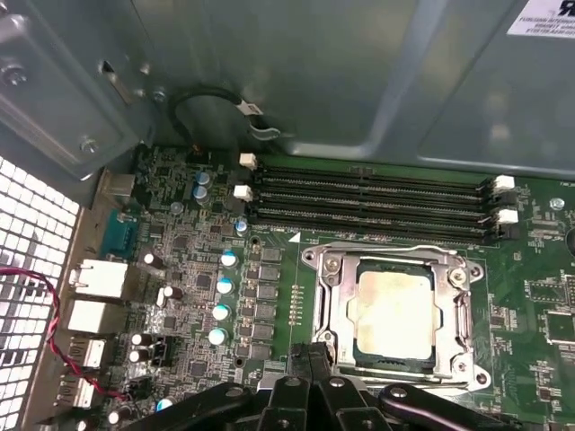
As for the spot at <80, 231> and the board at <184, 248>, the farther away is the board at <184, 248>.
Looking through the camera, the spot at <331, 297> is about 19.3cm away.
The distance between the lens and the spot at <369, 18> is 12.8cm.
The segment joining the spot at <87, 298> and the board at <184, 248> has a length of 5.5cm.
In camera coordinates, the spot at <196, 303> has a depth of 19.7cm.
